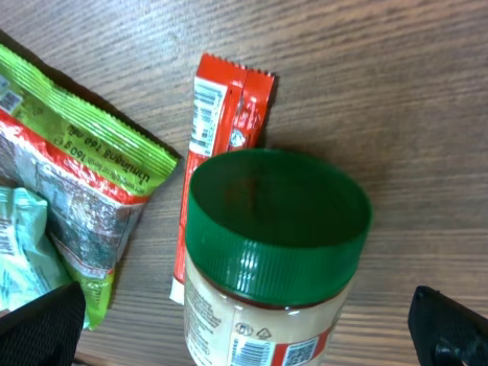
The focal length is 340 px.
[request] Answer false or true: the green packet @ column 39, row 141 is to the right of the barcode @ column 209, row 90.
[reply] False
[request] Suppose the picture is spun 180°: on which side of the red-and-white packet @ column 232, row 87 does the green packet @ column 39, row 141 land, left or right?
[reply] Right
[request] Were both items moved onto the same ray from the camera without changing their distances, which would be the occluded one, the jar or the green packet @ column 39, row 141?
[reply] The green packet
